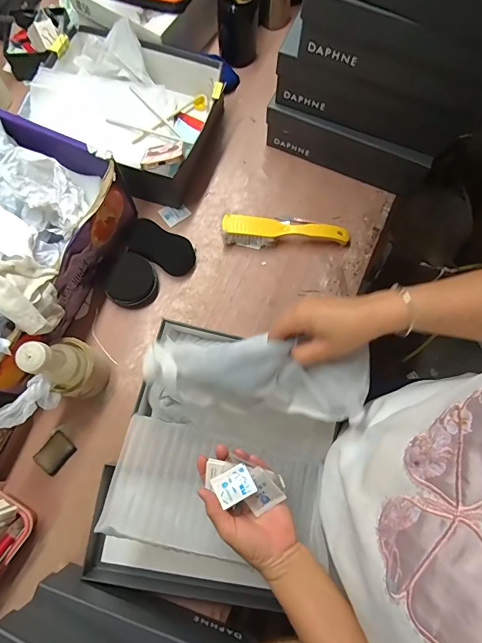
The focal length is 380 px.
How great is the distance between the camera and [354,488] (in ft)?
1.284

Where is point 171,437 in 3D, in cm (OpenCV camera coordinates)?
(-9.8, 16.5, 53.0)

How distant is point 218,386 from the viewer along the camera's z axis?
1.485 feet

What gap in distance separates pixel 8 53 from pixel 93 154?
0.388m

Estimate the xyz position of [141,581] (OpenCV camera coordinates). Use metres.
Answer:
(-0.148, 0.387, 0.552)

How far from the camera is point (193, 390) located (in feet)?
1.554

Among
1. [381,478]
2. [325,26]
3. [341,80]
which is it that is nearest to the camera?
[381,478]

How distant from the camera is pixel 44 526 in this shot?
589mm

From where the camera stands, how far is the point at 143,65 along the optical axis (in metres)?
0.722

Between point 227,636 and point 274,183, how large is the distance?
0.744 meters

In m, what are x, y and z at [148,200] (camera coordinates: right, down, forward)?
(-0.175, -0.228, 0.732)

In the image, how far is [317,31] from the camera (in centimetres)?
53.9

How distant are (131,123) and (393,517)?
772mm

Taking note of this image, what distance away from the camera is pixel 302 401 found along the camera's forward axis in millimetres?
462

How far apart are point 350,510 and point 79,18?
999mm

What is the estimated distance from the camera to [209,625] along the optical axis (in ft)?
1.774

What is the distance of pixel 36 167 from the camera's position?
1.879 feet

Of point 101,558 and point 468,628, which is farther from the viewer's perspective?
point 101,558

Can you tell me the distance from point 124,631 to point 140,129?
2.669 ft

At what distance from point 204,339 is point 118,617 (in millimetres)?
403

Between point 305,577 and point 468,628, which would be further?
point 305,577

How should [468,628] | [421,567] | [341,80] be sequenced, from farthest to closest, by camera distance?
[341,80] > [421,567] > [468,628]

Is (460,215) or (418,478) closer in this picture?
(418,478)
